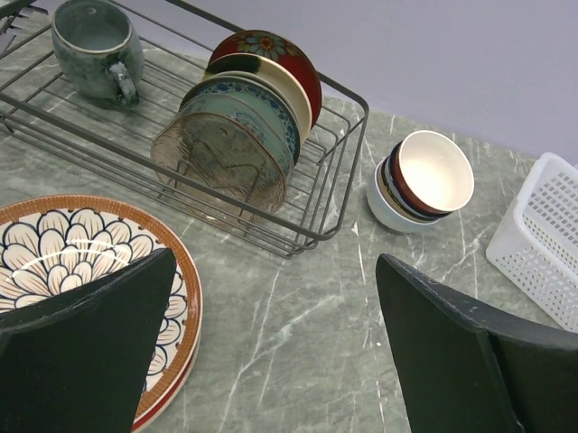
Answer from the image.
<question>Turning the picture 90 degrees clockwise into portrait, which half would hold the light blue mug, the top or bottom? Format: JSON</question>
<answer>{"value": "top"}</answer>
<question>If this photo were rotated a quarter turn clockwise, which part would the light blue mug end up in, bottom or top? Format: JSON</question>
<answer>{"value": "top"}</answer>
